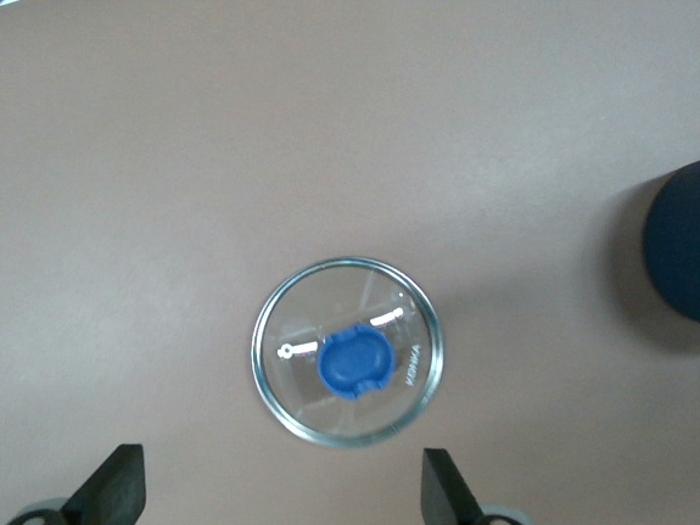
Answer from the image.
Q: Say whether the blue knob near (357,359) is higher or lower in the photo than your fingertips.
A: Higher.
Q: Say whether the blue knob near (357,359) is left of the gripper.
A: No.
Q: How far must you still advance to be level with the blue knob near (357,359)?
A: Approximately 0.218 meters.
